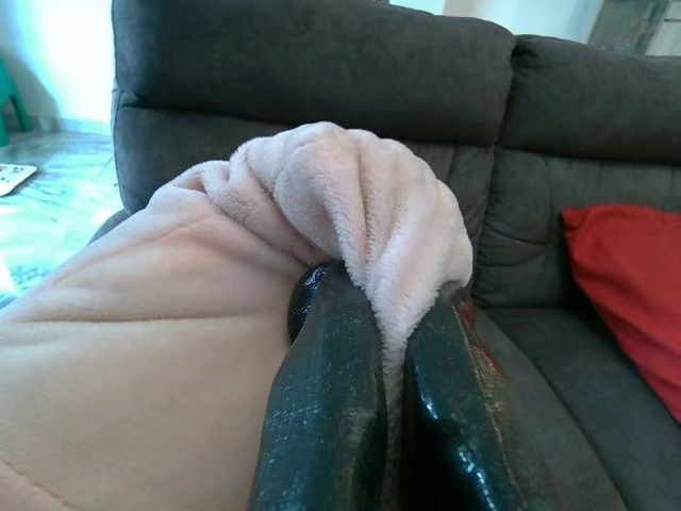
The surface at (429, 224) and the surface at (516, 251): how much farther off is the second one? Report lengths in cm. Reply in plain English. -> The surface at (516, 251) is 77.1cm farther back.
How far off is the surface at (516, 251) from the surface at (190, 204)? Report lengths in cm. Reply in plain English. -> 84.0cm
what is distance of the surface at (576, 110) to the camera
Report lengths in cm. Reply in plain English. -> It's about 81.1cm away.
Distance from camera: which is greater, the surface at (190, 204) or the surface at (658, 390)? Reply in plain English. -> Farther: the surface at (658, 390)
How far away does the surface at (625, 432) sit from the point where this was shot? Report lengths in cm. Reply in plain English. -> I'd say 60.7cm.
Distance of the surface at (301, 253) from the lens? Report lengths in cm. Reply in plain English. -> The surface at (301, 253) sits about 10.7cm away.
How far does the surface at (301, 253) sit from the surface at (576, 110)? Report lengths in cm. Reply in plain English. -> My estimate is 88.0cm.
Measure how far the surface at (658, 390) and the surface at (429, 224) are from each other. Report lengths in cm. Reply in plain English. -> That's roughly 76.7cm.
